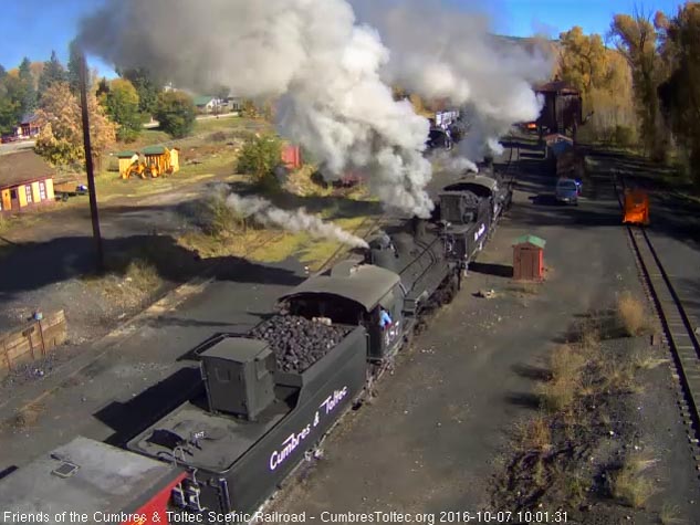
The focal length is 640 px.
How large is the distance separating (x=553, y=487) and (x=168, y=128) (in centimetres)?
7156

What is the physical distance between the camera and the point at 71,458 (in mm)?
8359

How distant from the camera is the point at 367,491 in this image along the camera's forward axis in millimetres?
11367

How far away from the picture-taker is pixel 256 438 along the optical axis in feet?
32.6

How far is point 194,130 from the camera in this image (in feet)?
252

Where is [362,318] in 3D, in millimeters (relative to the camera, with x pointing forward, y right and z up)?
(13734, 263, -1217)

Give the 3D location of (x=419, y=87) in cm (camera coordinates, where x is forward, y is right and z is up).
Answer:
(2441, 267, 670)

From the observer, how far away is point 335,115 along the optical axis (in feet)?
58.8

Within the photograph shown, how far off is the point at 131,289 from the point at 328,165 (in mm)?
8827

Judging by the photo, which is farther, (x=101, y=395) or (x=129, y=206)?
(x=129, y=206)

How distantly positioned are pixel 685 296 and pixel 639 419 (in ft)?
30.8

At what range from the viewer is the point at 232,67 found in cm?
1348

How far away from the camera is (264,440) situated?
966cm

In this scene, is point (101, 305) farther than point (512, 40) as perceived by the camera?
No

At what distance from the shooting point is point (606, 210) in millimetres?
35000

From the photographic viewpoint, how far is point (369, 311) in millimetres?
13297

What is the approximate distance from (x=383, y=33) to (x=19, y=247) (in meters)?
18.6

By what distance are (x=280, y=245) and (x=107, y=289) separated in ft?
26.2

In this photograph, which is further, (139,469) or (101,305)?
(101,305)

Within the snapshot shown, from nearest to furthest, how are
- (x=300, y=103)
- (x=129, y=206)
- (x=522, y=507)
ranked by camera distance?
1. (x=522, y=507)
2. (x=300, y=103)
3. (x=129, y=206)

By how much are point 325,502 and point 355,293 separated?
427 cm

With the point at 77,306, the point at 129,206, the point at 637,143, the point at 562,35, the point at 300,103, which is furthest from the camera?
the point at 562,35

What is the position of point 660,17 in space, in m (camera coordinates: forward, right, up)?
(53.37, 26.07, 20.59)
